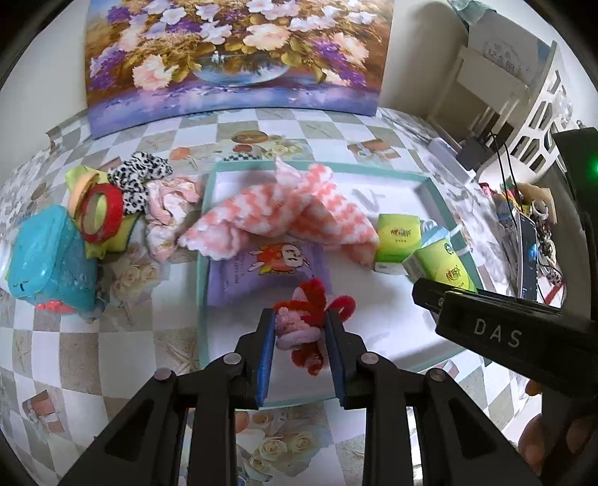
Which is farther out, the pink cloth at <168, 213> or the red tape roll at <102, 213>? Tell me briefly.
The pink cloth.
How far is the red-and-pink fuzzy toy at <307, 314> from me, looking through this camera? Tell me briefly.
Estimated at 12.2 cm.
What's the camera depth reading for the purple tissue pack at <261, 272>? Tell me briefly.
Its depth is about 16.0 cm.
